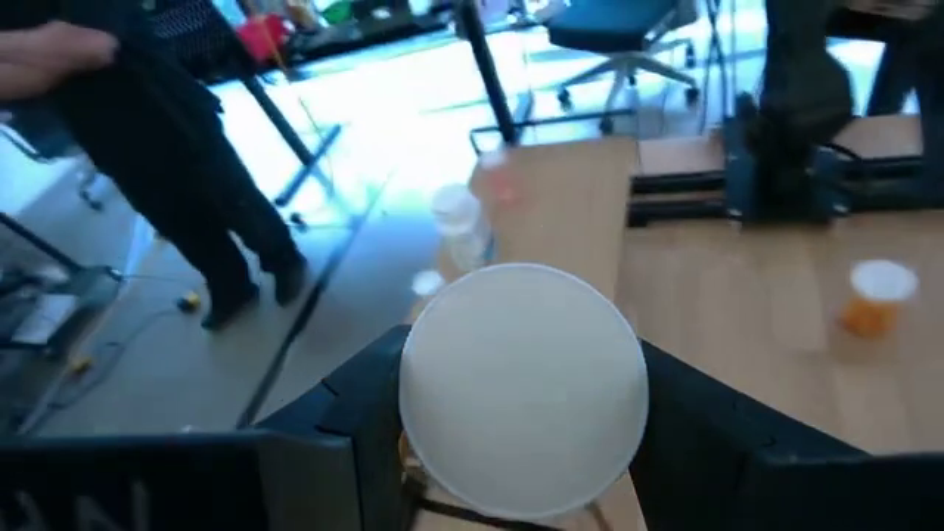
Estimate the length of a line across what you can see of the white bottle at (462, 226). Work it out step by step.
Physical size ≈ 4.6 cm
Edges: (441, 235), (486, 217)
Apparent size = sqrt((486 - 441)^2 + (235 - 217)^2) = 48 px
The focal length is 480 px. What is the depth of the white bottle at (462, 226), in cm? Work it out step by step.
Depth = focal length * physical size / apparent size = 480 * 4.6 / 48 = 46.0 cm
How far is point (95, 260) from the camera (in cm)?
310.7
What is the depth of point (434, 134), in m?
2.693
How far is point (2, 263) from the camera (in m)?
2.859
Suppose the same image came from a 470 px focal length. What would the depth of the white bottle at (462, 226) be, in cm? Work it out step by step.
Depth = focal length * physical size / apparent size = 470 * 4.6 / 48 = 45.0 cm
